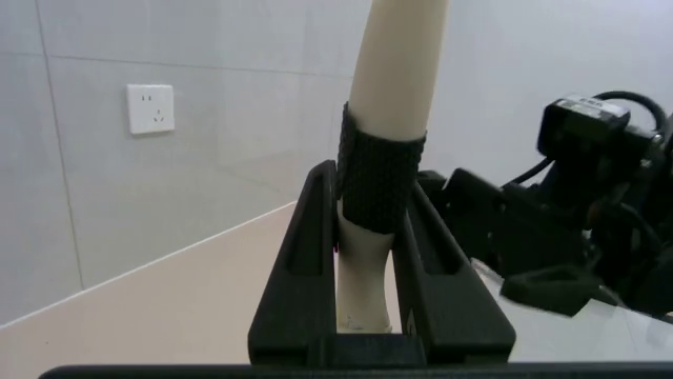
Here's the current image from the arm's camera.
Estimate the camera's range to the spot at pixel (78, 95). (in mm)
It's roughly 464 millimeters from the lens.
Estimate the camera's range to the spot at pixel (130, 87). (in mm)
It's roughly 519 millimeters from the lens.
Estimate the camera's range to the spot at pixel (60, 144). (in mm)
It's roughly 466 millimeters from the lens.
Estimate the camera's range to the spot at pixel (83, 44). (in mm)
It's roughly 451 millimeters from the lens.
